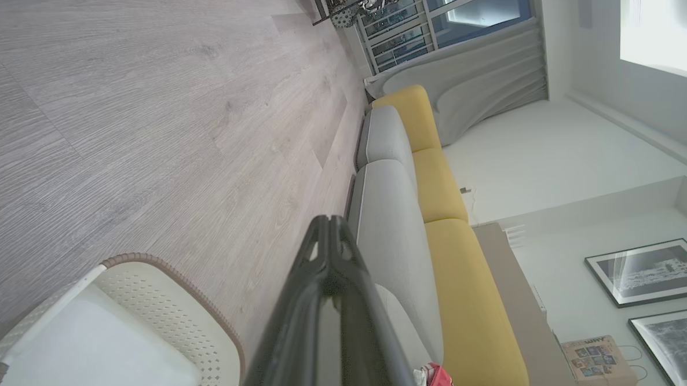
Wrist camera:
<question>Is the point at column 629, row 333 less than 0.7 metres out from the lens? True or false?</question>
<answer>False.</answer>
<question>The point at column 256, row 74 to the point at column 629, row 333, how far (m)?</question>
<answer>2.40 metres.</answer>
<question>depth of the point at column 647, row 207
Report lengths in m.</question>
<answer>2.09 metres.</answer>
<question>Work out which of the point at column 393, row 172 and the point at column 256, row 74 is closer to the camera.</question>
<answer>The point at column 256, row 74.</answer>
